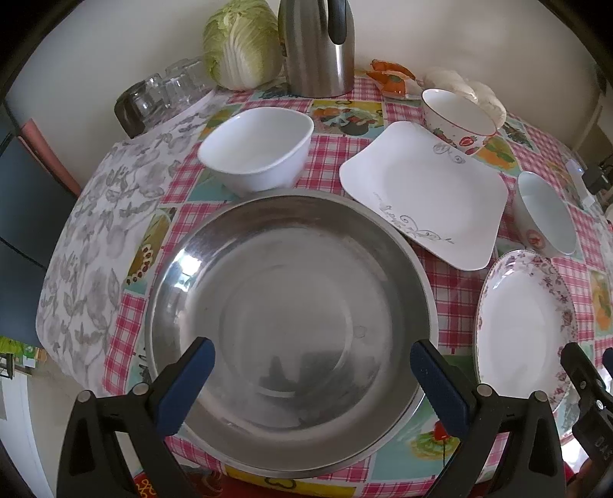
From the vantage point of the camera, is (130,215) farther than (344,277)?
Yes

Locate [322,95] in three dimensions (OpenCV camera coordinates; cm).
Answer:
(2.0, -30.2, 32.5)

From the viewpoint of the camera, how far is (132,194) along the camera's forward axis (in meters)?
0.279

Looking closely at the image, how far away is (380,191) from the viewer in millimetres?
227

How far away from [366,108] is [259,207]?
259 millimetres

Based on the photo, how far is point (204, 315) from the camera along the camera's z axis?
7.85 inches

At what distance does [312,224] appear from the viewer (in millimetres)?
216

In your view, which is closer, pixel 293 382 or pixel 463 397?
pixel 463 397

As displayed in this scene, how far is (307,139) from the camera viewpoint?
0.628 feet

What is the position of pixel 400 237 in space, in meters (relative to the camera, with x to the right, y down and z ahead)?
(0.073, -0.026, 0.180)

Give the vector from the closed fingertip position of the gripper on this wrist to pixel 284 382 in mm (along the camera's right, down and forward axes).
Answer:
(-21, 56, 43)

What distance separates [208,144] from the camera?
0.207 meters

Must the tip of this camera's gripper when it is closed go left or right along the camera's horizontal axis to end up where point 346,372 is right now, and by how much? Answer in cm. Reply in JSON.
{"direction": "right", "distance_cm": 2.9}

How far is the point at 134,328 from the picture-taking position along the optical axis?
0.201 meters

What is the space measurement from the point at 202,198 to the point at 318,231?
154 millimetres

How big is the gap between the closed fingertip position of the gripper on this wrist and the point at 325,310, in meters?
0.065

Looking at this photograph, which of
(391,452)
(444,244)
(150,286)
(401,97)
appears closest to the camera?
(391,452)

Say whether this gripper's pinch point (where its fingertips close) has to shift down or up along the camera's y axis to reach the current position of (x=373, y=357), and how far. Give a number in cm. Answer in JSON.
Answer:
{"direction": "down", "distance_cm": 3.6}

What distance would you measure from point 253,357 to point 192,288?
0.087 meters

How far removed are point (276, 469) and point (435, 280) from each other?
0.207 metres

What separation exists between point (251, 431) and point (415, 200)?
267 mm

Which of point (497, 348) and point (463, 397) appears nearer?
point (463, 397)

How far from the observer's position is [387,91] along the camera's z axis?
0.292 metres

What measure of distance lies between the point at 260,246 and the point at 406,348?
0.159 metres

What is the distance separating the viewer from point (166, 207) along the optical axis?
0.258m

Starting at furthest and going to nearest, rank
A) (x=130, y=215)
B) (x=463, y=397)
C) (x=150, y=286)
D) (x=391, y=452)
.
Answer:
(x=130, y=215)
(x=150, y=286)
(x=391, y=452)
(x=463, y=397)

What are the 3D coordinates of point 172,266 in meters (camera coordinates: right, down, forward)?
(-0.125, -0.003, 0.188)
